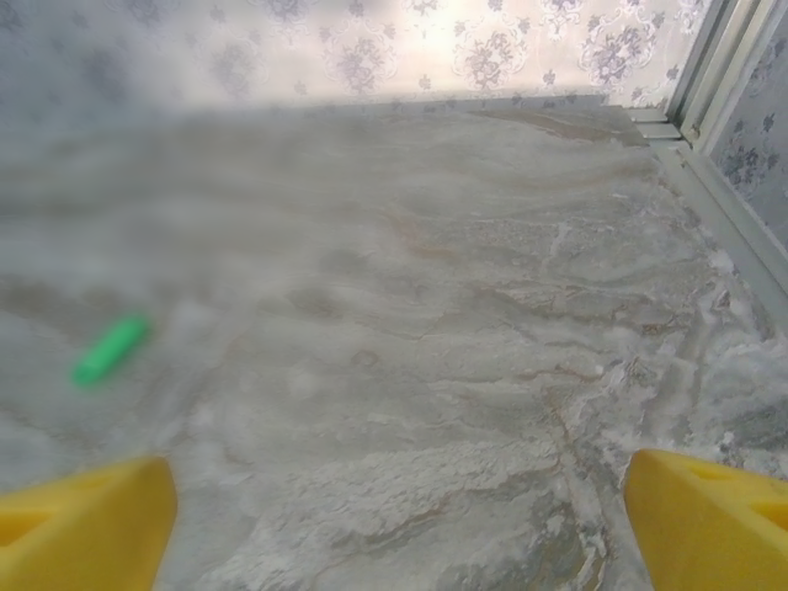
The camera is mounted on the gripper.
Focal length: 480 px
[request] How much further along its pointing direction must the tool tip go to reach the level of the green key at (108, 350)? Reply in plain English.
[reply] The green key at (108, 350): 6.2 in.
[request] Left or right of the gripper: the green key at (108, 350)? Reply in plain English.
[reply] Left.
